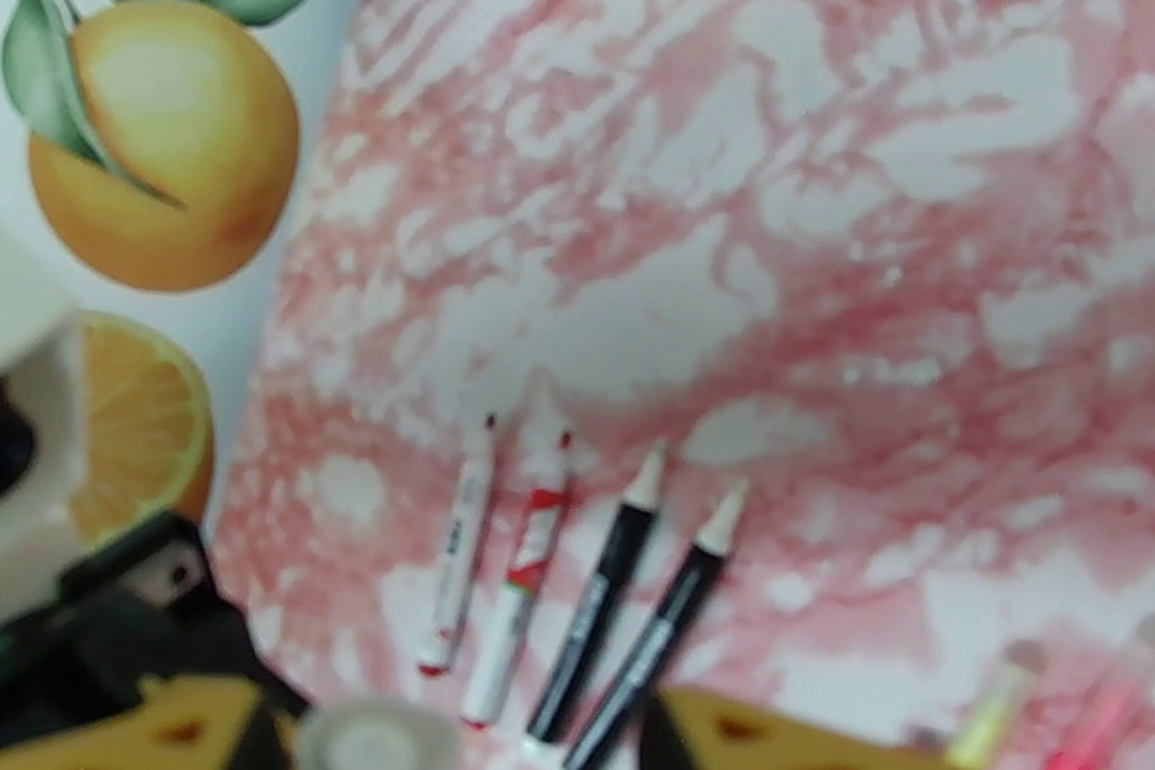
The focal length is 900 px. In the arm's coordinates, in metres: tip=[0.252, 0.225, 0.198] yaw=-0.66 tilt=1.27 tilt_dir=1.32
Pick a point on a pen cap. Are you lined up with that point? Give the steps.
Pen cap: at (373, 761)
Going straight down, the gripper lands at: (482, 744)
Error right in the image ≈ -0.003 m
Error up in the image ≈ -0.002 m
Image right, in the arm's axes = (cos(yaw), sin(yaw)) = (cos(-0.66), sin(-0.66)) = (0.790, -0.613)
Image up, in the arm's axes = (-sin(yaw), cos(yaw)) = (0.613, 0.790)
Move = error right × image right + error up × image up = -0.003 × (0.790, -0.613) + (-0.002) × (0.613, 0.790) = (-0.004, 0.000) m
Goal = tip + move = (0.252, 0.225) + (-0.004, 0.000) = (0.248, 0.225) m
Distance to move = √((-0.004)² + 0.000²) = 0.004 m
Lined up (within 0.02 m)? 0.004 < 0.02, so yes
